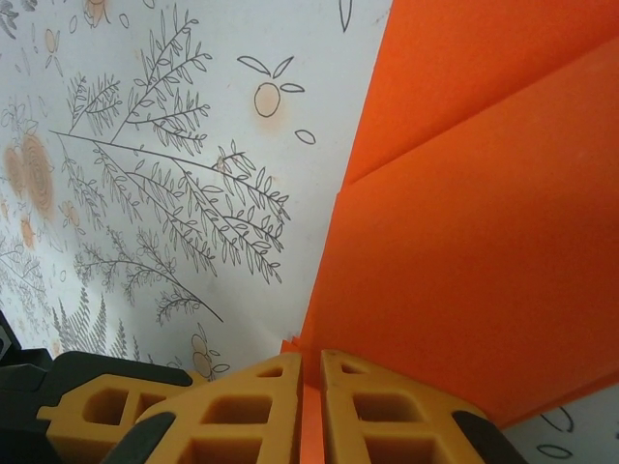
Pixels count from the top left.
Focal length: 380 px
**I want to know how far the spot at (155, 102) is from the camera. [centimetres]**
Roughly 12.1 centimetres.

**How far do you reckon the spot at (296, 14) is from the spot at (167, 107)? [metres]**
approx 0.056 metres

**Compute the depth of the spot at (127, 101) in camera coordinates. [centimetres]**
13.1 centimetres from the camera.

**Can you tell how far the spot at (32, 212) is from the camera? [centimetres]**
22.5 centimetres, roughly.

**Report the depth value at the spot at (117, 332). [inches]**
Depth: 7.0 inches.

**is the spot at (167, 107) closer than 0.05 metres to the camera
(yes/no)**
No.

